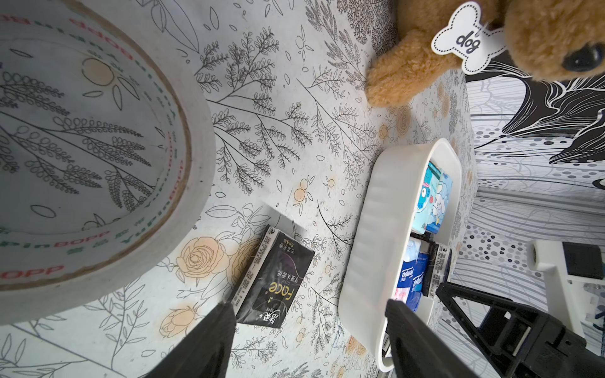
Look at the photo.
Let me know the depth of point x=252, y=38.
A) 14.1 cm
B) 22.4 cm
A) 14.1 cm
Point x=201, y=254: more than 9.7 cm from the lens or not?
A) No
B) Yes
B) Yes
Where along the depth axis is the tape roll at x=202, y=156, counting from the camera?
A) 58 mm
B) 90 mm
B) 90 mm
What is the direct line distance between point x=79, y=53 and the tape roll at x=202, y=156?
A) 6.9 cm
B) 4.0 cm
A) 6.9 cm
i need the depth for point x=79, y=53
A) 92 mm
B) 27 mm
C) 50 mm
A) 92 mm
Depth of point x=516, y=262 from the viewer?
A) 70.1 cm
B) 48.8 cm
A) 70.1 cm
